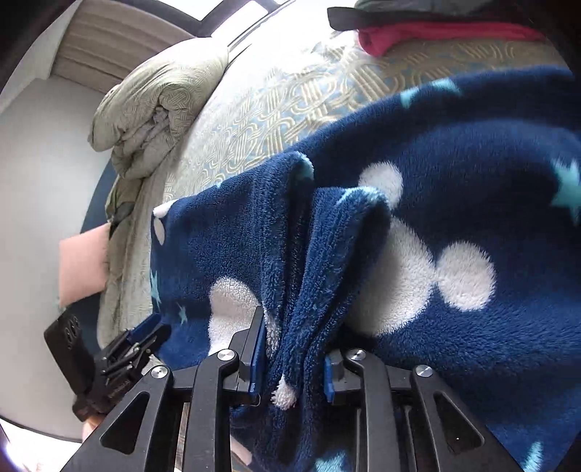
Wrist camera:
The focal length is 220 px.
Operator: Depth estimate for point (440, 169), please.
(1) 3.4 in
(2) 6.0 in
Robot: 1
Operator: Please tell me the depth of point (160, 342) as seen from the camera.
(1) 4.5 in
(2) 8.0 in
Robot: 2
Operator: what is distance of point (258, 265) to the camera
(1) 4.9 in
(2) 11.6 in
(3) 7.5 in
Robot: 1
